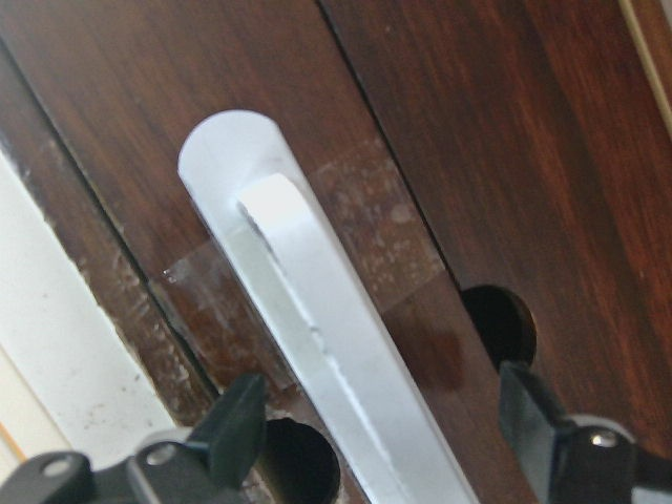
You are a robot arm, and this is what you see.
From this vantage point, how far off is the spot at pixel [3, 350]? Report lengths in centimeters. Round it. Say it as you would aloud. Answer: Thirteen centimetres.
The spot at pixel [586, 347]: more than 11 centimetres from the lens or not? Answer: Yes.
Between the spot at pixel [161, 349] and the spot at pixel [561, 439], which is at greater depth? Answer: The spot at pixel [161, 349].
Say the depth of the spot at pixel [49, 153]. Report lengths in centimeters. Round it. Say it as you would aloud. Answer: Thirteen centimetres.
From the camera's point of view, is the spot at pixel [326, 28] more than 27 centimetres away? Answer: No.
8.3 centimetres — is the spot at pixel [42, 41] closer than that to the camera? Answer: No.
